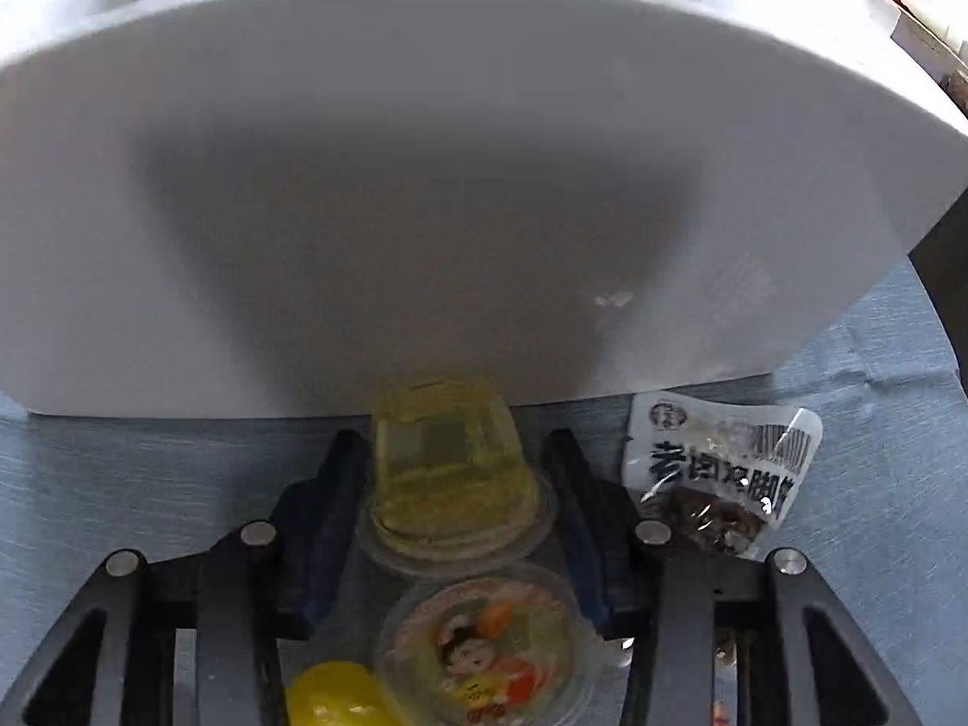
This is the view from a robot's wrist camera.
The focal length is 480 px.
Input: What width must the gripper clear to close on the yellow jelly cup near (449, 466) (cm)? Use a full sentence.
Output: Width-wise, the yellow jelly cup near (449, 466) comes in at 3.7 centimeters.
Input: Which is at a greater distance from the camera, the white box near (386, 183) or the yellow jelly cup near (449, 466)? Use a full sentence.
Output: Of the pair the white box near (386, 183) and the yellow jelly cup near (449, 466), the one farther out is the yellow jelly cup.
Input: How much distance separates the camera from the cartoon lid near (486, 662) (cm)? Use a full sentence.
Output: Along the camera's viewing axis, the cartoon lid near (486, 662) is 8.0 centimeters out.
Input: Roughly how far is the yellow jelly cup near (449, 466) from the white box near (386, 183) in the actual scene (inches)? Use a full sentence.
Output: The yellow jelly cup near (449, 466) and the white box near (386, 183) are 2.5 inches apart.
